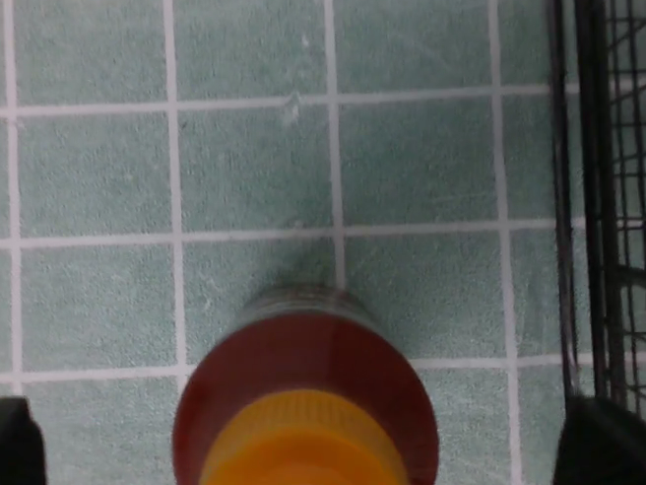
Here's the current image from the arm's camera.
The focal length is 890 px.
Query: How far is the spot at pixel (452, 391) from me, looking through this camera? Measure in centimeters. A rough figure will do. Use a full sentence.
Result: From the viewpoint of this photo, the spot at pixel (452, 391) is 26 centimeters away.
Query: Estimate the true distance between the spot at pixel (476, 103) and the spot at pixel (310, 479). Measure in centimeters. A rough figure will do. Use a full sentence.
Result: The Euclidean distance from the spot at pixel (476, 103) to the spot at pixel (310, 479) measures 18 centimeters.
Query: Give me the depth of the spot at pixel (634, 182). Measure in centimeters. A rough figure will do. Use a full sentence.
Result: The camera depth at the spot at pixel (634, 182) is 26 centimeters.
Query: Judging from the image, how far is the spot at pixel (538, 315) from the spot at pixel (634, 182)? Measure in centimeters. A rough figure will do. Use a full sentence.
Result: distance from the spot at pixel (538, 315) to the spot at pixel (634, 182) is roughly 5 centimeters
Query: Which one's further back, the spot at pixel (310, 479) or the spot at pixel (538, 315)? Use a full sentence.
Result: Of the pair the spot at pixel (310, 479) and the spot at pixel (538, 315), the one farther out is the spot at pixel (538, 315).
